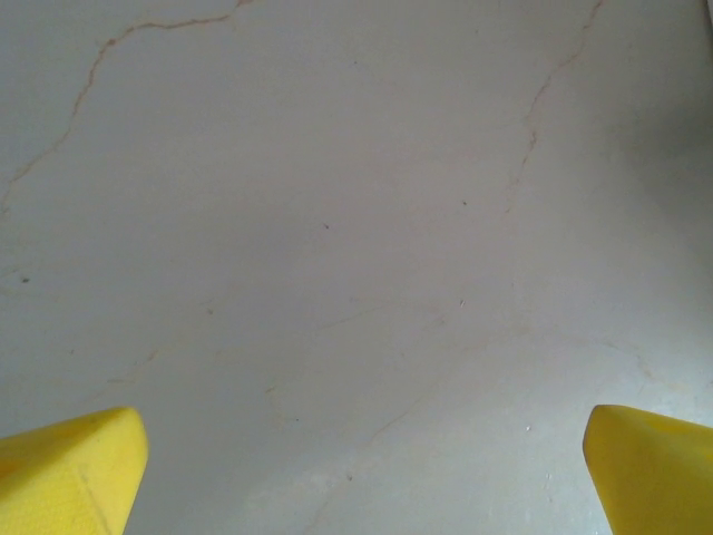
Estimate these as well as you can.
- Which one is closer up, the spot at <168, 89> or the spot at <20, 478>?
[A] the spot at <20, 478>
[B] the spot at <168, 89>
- [A] the spot at <20, 478>
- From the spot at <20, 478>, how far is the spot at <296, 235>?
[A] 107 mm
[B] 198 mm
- [A] 107 mm
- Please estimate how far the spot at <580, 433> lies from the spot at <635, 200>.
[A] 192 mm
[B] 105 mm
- [B] 105 mm
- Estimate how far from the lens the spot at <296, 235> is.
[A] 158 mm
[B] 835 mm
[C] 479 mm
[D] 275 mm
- [A] 158 mm
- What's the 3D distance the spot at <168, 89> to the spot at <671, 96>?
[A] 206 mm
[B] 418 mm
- [A] 206 mm
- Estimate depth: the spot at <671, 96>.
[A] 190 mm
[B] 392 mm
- [A] 190 mm
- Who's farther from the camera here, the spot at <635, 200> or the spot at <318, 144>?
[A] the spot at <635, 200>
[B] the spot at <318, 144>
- [A] the spot at <635, 200>
